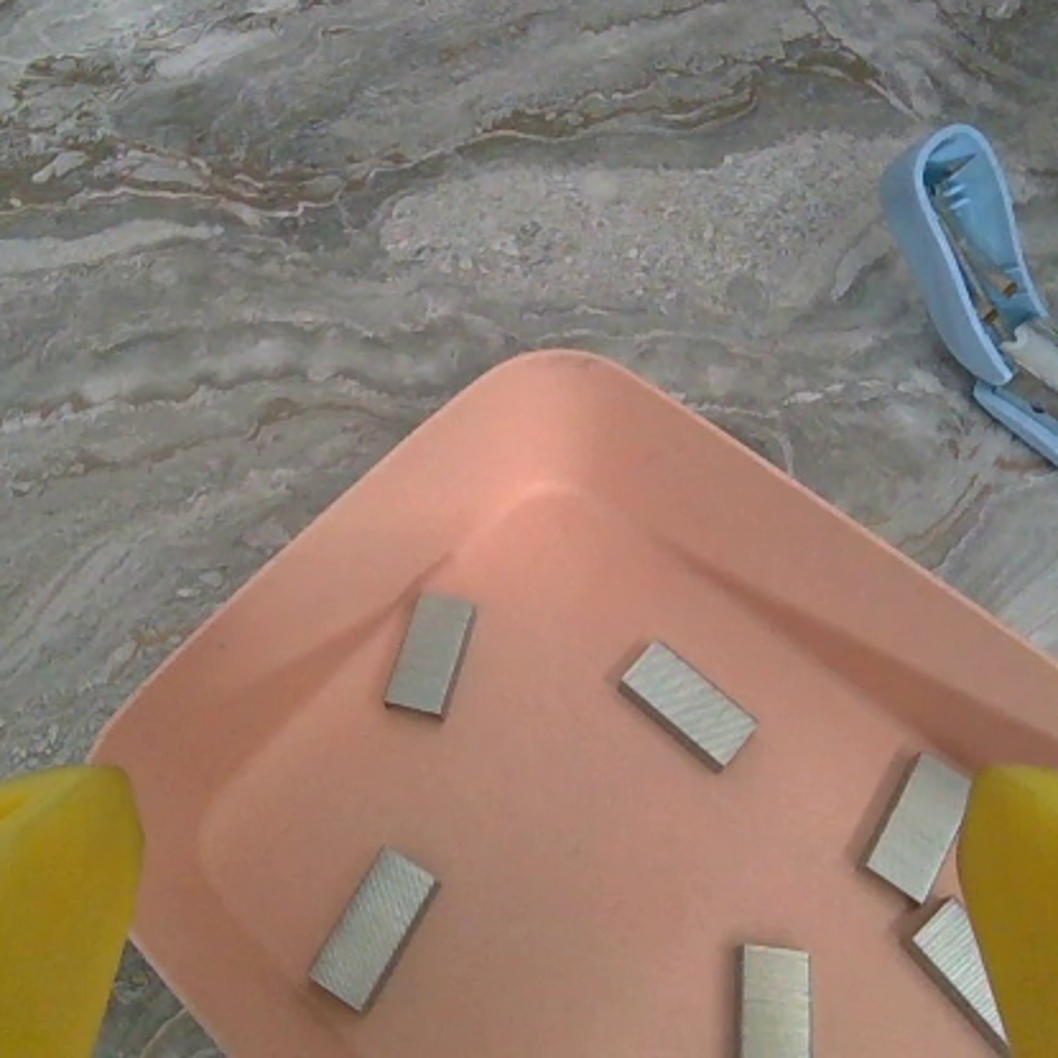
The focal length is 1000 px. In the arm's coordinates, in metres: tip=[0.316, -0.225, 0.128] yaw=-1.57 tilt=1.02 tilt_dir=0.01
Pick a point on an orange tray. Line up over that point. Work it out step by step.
Orange tray: at (610, 868)
Spot straight below the gripper: (556, 959)
Gap right in the picture ≈ 0.011 m
Gap up in the picture ≈ 0.016 m
Picture right, in the arm's axes = (cos(yaw), sin(yaw)) = (cos(-1.57), sin(-1.57)) = (0.001, -1.000)
Picture up, in the arm's axes = (-sin(yaw), cos(yaw)) = (1.000, 0.001)
Move = gap right * picture right + gap up * picture up = 0.011 * (0.001, -1.000) + 0.016 * (1.000, 0.001) = (0.016, -0.011) m
Goal = tip + move = (0.316, -0.225) + (0.016, -0.011) = (0.332, -0.236) m
Distance to move = sqrt(0.016^2 + (-0.011)^2) = 0.019 m
Lined up already (within 0.02 m)? 0.019 < 0.02, so yes
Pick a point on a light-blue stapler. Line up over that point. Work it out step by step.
Light-blue stapler: at (1046, 388)
Spot straight below the gripper: (556, 959)
Gap right in the picture ≈ 0.116 m
Gap up in the picture ≈ 0.119 m
Picture right, in the arm's axes = (cos(yaw), sin(yaw)) = (cos(-1.57), sin(-1.57)) = (0.001, -1.000)
Picture up, in the arm's axes = (-sin(yaw), cos(yaw)) = (1.000, 0.001)
Move = gap right * picture right + gap up * picture up = 0.116 * (0.001, -1.000) + 0.119 * (1.000, 0.001) = (0.119, -0.116) m
Goal = tip + move = (0.316, -0.225) + (0.119, -0.116) = (0.435, -0.341) m
Distance to move = sqrt(0.119^2 + (-0.116)^2) = 0.166 m
Lined up already (within 0.02 m)? 0.166 >= 0.02, so no
